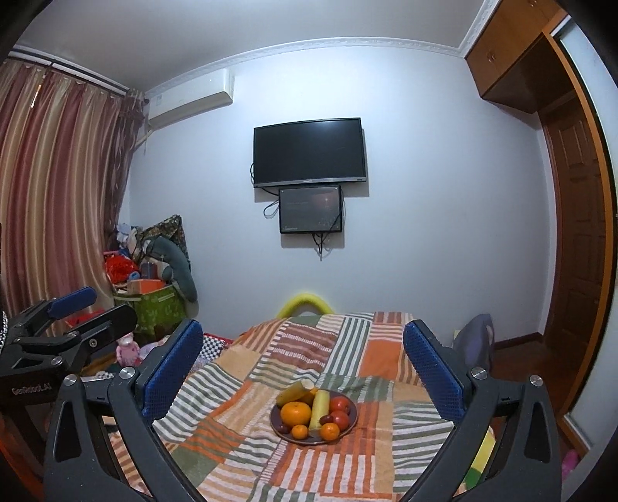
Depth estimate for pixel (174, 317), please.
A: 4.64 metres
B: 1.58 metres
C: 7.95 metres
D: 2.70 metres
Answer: B
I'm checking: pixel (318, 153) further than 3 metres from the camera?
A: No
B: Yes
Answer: A
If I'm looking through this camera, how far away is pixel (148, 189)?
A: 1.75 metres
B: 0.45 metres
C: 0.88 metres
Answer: A
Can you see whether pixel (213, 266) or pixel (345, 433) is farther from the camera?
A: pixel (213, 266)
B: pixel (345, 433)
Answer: A
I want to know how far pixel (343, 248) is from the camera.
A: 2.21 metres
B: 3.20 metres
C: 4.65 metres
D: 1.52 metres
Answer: D
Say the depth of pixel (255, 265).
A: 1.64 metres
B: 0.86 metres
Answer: A
